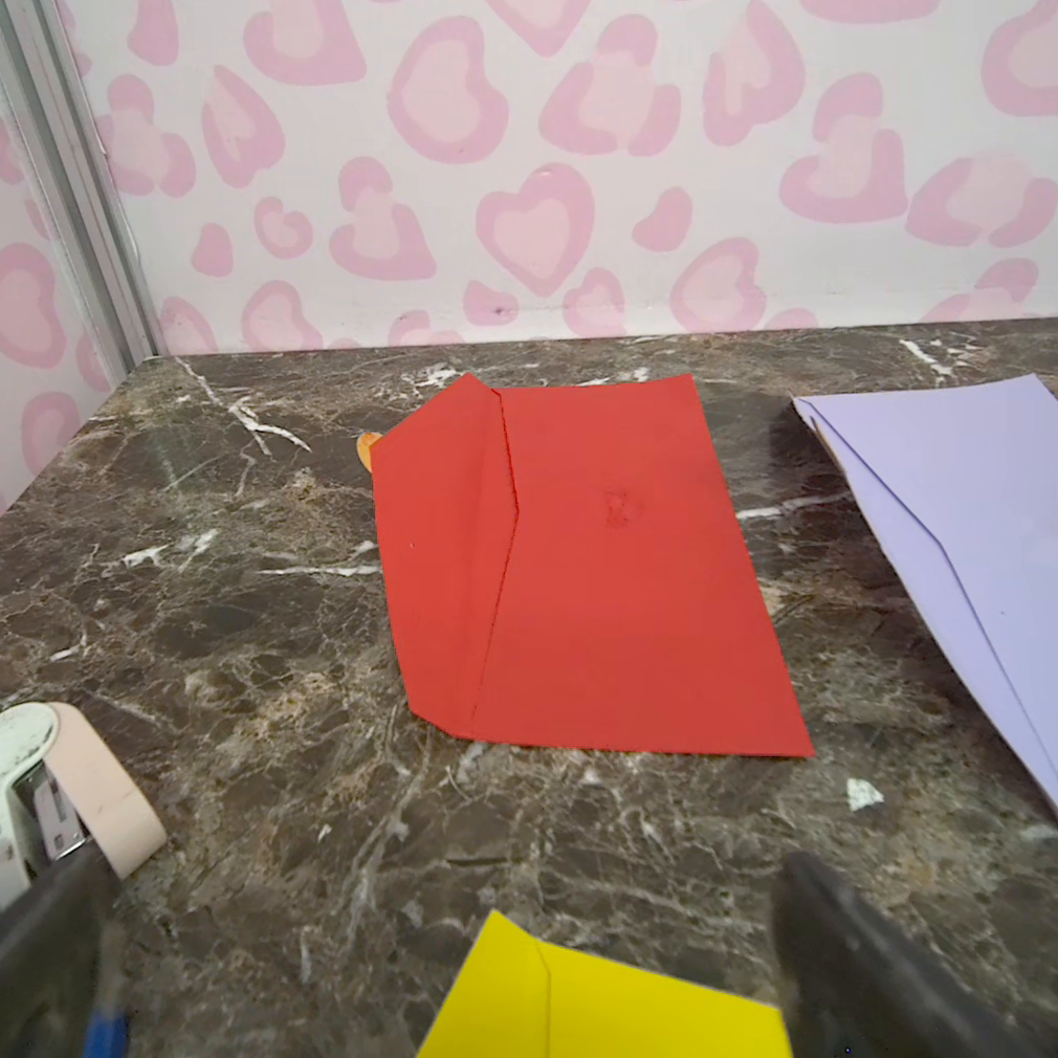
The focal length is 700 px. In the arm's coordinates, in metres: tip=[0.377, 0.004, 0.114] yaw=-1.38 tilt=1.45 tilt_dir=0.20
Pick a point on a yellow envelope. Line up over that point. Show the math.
Yellow envelope: pixel (568, 1035)
Where the gripper would land: below the image
Error right in the image ~ 0.026 m
Error up in the image ~ 0.019 m
Image right, in the arm's axes = (cos(yaw), sin(yaw)) = (cos(-1.38), sin(-1.38)) = (0.190, -0.982)
Image up, in the arm's axes = (-sin(yaw), cos(yaw)) = (0.982, 0.190)
Move = error right * image right + error up * image up = 0.026 * (0.190, -0.982) + 0.019 * (0.982, 0.190) = (0.024, -0.022) m
New position = tip + move = (0.377, 0.004) + (0.024, -0.022) = (0.401, -0.018) m
Length of the move = sqrt(0.024**2 + (-0.022)**2) = 0.033 m
Lined up to begin with (within 0.02 m)? 0.033 >= 0.02, so no
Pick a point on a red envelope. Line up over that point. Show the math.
Red envelope: pixel (581, 625)
Where the gripper would land: below the image
Error right in the image ~ 0.050 m
Error up in the image ~ 0.138 m
Image right, in the arm's axes = (cos(yaw), sin(yaw)) = (cos(-1.38), sin(-1.38)) = (0.190, -0.982)
Image up, in the arm's axes = (-sin(yaw), cos(yaw)) = (0.982, 0.190)
Move = error right * image right + error up * image up = 0.050 * (0.190, -0.982) + 0.138 * (0.982, 0.190) = (0.145, -0.023) m
New position = tip + move = (0.377, 0.004) + (0.145, -0.023) = (0.522, -0.019) m
Length of the move = sqrt(0.145**2 + (-0.023)**2) = 0.147 m
Lined up to begin with (within 0.02 m)? 0.147 >= 0.02, so no
